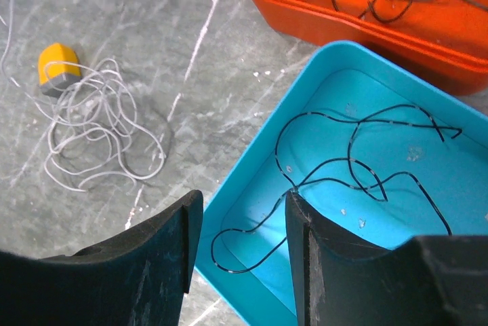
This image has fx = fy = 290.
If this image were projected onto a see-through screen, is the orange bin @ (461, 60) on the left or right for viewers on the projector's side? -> right
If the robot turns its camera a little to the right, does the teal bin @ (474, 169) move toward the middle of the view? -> yes
